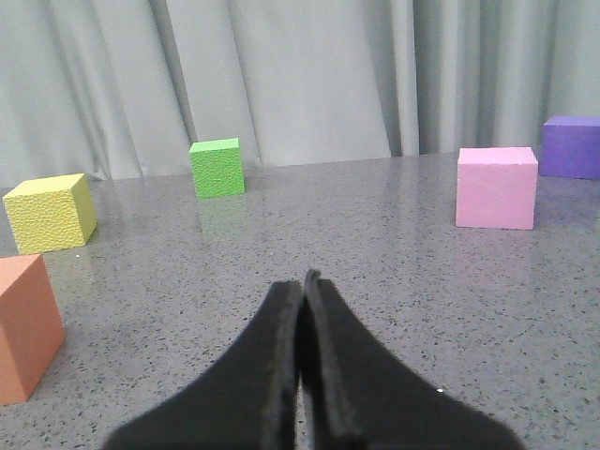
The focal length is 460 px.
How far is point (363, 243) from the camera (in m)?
0.405
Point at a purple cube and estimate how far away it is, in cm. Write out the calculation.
Pixel: (572, 136)
Edge pixels: (570, 116), (570, 177)
Apparent size = 177 − 116 = 61 px
Actual size ≈ 7.2 cm
Distance from the camera = focal length × actual size / apparent size = 460 × 7.2 / 61 = 54.3 cm
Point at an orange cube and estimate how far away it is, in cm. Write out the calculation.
Pixel: (32, 332)
Edge pixels: (32, 255), (32, 392)
Apparent size = 392 − 255 = 137 px
Actual size ≈ 7.8 cm
Distance from the camera = focal length × actual size / apparent size = 460 × 7.8 / 137 = 26.2 cm
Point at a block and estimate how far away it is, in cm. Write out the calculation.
Pixel: (51, 213)
Edge pixels: (45, 178), (56, 249)
Apparent size = √((56 − 45)² + (249 − 178)²) = 72 px
Actual size ≈ 7.5 cm
Distance from the camera = focal length × actual size / apparent size = 460 × 7.5 / 72 = 47.9 cm
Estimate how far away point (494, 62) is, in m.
0.678
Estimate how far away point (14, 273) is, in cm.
26.2
